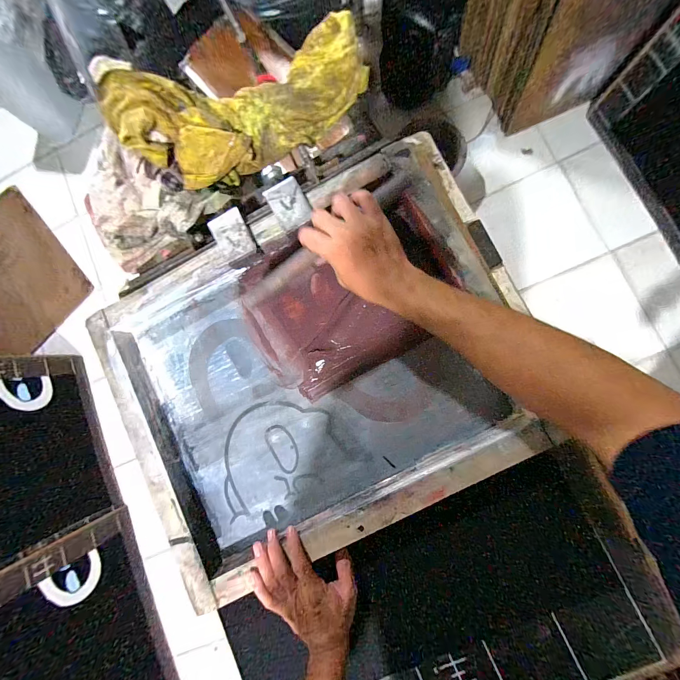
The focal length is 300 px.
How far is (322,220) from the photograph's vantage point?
345mm

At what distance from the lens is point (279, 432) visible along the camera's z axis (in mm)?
469

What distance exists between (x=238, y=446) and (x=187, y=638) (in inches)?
55.16

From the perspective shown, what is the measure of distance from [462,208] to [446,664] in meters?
0.664

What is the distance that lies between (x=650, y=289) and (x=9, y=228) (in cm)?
276.1

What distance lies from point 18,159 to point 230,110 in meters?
1.736

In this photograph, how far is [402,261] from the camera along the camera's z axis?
34.1 centimetres

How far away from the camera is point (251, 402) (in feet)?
1.577

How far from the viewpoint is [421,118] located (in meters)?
1.065

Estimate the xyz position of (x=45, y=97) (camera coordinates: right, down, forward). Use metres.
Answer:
(-1.169, -0.966, 1.181)

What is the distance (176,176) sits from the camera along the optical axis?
47.6cm

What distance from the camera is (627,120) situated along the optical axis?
39.64 inches

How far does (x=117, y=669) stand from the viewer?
3.567ft

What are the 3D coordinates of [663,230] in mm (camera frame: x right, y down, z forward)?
(1152, -390, 1058)

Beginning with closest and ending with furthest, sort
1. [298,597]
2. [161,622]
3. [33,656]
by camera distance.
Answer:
1. [298,597]
2. [33,656]
3. [161,622]

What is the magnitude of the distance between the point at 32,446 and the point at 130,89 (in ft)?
4.448

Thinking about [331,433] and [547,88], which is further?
[547,88]

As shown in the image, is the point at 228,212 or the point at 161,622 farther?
the point at 161,622

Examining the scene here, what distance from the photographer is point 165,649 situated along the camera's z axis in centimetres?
118.2

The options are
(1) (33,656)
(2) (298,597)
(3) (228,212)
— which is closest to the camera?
(2) (298,597)

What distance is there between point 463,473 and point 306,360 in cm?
27.3

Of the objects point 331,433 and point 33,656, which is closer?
point 331,433

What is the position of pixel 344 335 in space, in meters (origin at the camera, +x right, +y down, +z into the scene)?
(0.007, -0.007, 0.465)
